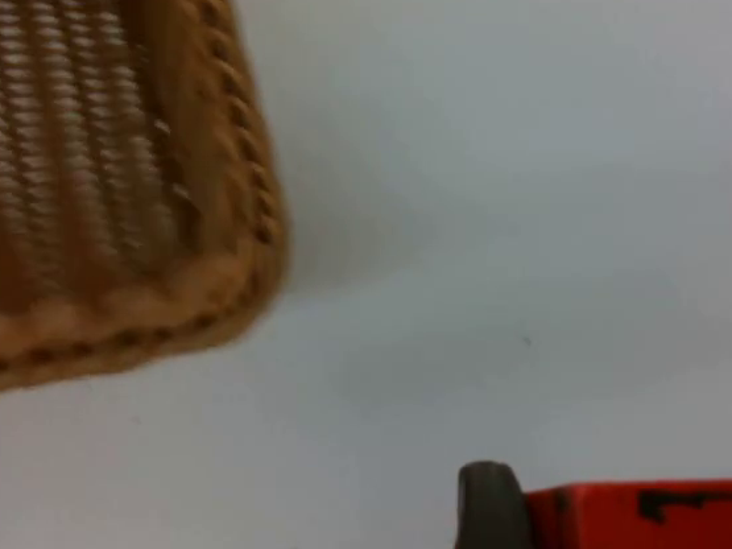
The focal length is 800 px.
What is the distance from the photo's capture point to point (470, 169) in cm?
47.9

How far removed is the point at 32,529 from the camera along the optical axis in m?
0.389

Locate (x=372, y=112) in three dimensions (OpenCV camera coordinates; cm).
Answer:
(0.4, -9.5, 47.5)

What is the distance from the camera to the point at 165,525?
15.75 inches

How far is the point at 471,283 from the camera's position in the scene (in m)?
0.461

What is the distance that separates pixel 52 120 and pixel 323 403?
20.5cm

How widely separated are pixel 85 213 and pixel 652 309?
0.324 m

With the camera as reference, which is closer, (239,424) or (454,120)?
(239,424)

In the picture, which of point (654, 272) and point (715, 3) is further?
point (715, 3)

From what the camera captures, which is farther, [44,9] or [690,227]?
[690,227]

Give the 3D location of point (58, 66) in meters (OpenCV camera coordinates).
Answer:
(-0.162, -0.110, 0.435)

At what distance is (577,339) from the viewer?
0.464m

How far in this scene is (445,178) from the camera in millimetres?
474

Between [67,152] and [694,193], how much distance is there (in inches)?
14.47

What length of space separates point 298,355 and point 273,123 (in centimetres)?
13.4

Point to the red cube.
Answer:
(699,528)

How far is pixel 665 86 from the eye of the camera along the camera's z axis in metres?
0.518

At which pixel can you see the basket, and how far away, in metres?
(90,157), 0.427 metres

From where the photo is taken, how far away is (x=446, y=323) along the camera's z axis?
0.452 meters
